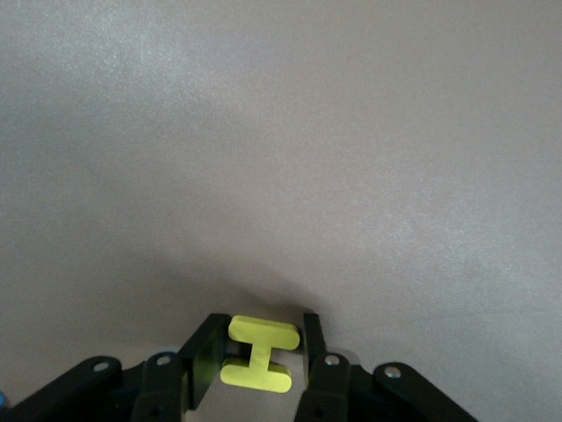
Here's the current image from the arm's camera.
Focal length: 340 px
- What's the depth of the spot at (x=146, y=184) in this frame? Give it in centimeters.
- 14.6 cm.
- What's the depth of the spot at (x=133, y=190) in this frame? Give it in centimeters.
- 14.6 cm.
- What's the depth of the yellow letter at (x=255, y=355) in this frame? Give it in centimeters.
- 14.2 cm.
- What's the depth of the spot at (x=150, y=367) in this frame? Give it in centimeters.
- 11.3 cm.
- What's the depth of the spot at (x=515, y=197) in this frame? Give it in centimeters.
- 15.0 cm.
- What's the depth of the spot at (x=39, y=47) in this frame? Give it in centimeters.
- 14.0 cm.
